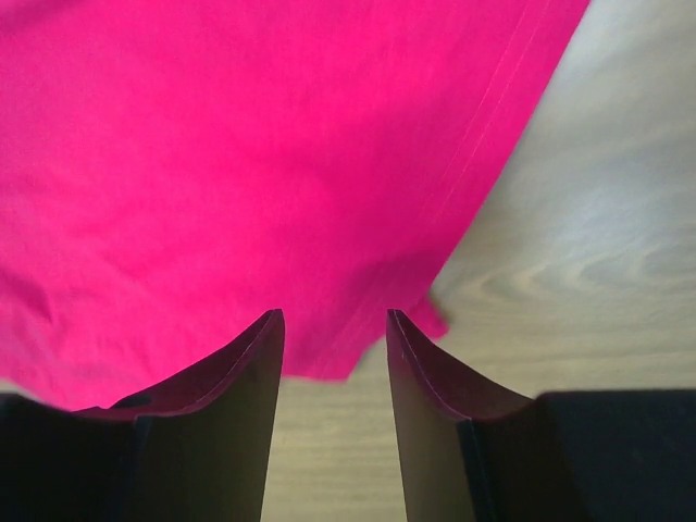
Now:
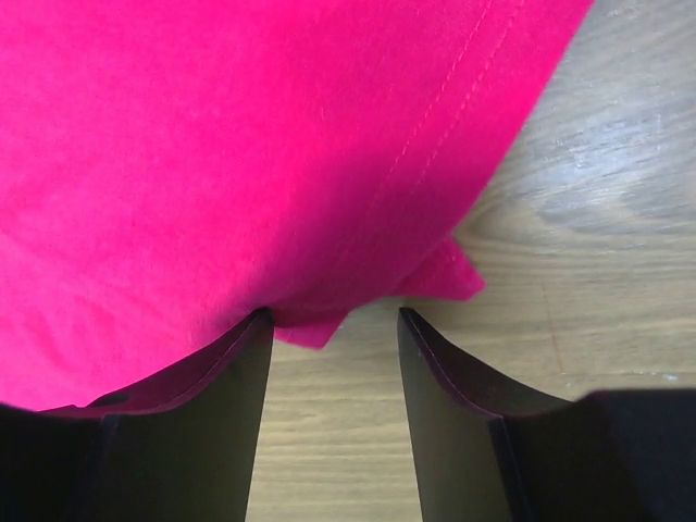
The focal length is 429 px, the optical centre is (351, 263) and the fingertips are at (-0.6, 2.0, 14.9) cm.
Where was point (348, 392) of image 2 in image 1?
[357, 409]
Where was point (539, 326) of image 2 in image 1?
[487, 361]
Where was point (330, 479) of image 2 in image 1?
[338, 483]
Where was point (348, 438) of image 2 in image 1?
[354, 447]
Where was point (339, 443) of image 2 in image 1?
[348, 451]
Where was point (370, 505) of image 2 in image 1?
[368, 508]
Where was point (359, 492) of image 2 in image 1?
[360, 495]
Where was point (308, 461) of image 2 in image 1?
[323, 467]
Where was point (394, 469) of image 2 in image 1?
[387, 474]
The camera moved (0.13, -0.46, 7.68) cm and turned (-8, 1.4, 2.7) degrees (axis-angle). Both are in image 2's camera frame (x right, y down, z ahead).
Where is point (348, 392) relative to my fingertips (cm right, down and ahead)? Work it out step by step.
In image 1: (357, 409)
Lens distortion: small
Without the rotation = (357, 409) rotated by (8, -1.4, -2.7) degrees = (352, 345)
Disparity in y = 345 - 392 = -47 px
Pixels from centre = 345 - 263 = 82 px
Depth = (focal length * move down - pixels from centre * move ahead) / disparity = (429 * (-0.46) - 82 * 7.68) / (-47) = (-197.34 - 629.76) / (-47) = -827.1 / (-47) = 17.6 cm
Right of the camera = (x - centre x) * depth / focal length = (348 - 351) * 17.6 / 429 = -0.1 cm
Down from the camera = (y - centre y) * depth / focal length = (392 - 263) * 17.6 / 429 = 5.3 cm
From the fingertips = (right, down, depth) - fingertips = (-0.1, 5.3, 17.6) - (-0.6, 2.0, 14.9) = (0.5, 3.3, 2.7) cm
Between the fingers? no
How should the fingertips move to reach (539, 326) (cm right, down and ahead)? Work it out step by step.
In image 1: (487, 361)
Lens distortion: small
Without the rotation = (487, 361) rotated by (8, -1.4, -2.7) degrees = (476, 293)
Disparity in x = 476 - 539 = -63 px
Pixels from centre = 476 - 351 = 125 px
Depth = (focal length * move right - pixels from centre * move ahead) / disparity = (429 * 0.13 - 125 * 7.68) / (-63) = (55.77 - 960) / (-63) = -904.23 / (-63) = 14.4 cm
Right of the camera = (x - centre x) * depth / focal length = (539 - 351) * 14.4 / 429 = 6.3 cm
Down from the camera = (y - centre y) * depth / focal length = (326 - 263) * 14.4 / 429 = 2.1 cm
From the fingertips = (right, down, depth) - fingertips = (6.3, 2.1, 14.4) - (-0.6, 2.0, 14.9) = (6.9, 0.1, -0.5) cm
Between the fingers? no
